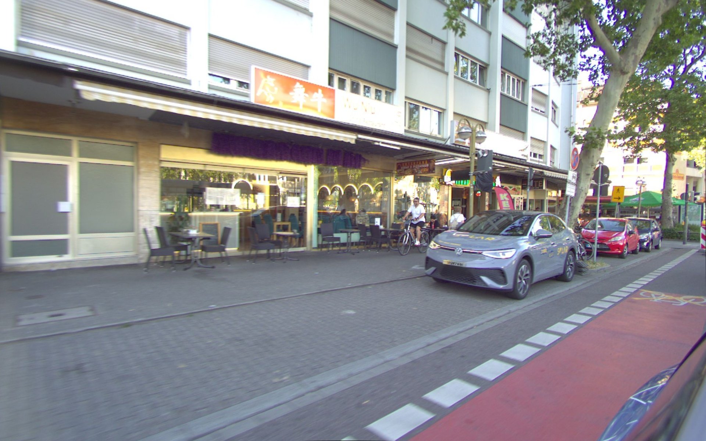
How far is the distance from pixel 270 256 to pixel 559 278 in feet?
23.5

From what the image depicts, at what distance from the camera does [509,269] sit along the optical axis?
627cm

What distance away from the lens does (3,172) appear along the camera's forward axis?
7.00m

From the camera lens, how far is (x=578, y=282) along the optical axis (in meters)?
8.26

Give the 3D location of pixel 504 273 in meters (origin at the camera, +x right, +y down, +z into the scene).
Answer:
(2.71, 0.97, 6.33)

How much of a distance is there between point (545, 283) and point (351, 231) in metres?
5.41

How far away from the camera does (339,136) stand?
9302 mm

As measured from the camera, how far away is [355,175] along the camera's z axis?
16.0 meters

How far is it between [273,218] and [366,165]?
506 centimetres

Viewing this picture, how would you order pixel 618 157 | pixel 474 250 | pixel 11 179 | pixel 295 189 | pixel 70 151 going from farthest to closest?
pixel 618 157 → pixel 295 189 → pixel 70 151 → pixel 11 179 → pixel 474 250

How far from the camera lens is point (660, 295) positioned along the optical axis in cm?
698

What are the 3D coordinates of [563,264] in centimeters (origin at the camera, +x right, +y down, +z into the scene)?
(474, 102, 804)

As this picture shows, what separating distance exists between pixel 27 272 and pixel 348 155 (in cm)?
856

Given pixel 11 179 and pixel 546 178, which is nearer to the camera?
pixel 11 179

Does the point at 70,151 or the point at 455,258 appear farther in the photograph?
the point at 70,151

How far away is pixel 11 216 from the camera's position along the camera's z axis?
712 centimetres

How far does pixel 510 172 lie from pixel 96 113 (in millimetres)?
18238

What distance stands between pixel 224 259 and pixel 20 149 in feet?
14.7

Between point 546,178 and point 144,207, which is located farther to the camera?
point 546,178

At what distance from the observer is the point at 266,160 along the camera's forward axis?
410 inches

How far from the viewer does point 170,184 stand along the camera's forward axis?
48.1 feet

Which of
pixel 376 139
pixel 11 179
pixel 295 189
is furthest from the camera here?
pixel 295 189

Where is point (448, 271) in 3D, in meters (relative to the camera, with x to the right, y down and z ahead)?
(1.88, 0.99, 6.86)
